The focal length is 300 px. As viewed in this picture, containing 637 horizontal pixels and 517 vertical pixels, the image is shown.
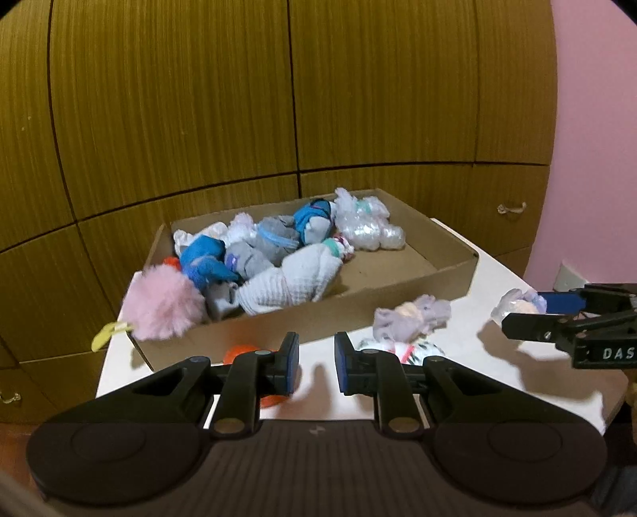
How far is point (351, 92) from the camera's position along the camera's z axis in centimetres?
33.0

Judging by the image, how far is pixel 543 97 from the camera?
1.408ft

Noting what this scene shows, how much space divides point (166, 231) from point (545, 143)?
76.3 centimetres

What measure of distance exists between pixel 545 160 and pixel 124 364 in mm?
830

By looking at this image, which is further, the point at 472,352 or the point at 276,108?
the point at 276,108

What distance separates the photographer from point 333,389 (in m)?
0.188

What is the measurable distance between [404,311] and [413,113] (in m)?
0.307

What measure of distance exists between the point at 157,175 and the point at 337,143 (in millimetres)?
229

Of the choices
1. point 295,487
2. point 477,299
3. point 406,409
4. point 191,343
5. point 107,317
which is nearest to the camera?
point 295,487

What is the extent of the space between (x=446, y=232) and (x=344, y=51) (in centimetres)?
25.1

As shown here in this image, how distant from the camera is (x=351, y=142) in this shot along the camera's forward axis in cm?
36.8

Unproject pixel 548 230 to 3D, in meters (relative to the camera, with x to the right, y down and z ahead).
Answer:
(0.583, -0.098, 0.591)

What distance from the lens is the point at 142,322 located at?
0.543 ft

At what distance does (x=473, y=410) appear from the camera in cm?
6.1

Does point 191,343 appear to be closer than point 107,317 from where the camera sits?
Yes

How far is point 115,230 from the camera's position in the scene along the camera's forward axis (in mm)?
319

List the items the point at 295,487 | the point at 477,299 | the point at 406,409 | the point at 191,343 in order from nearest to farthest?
the point at 295,487 → the point at 406,409 → the point at 191,343 → the point at 477,299

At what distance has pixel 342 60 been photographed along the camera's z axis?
0.989 feet

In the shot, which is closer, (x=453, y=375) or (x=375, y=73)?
(x=453, y=375)

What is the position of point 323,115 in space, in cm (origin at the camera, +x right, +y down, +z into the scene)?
(0.4, -19.0, 33.6)

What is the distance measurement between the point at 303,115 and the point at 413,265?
0.219 m

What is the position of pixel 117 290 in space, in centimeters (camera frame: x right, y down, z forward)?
(-29.4, 3.1, 35.9)

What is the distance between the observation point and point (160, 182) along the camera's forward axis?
0.309 metres
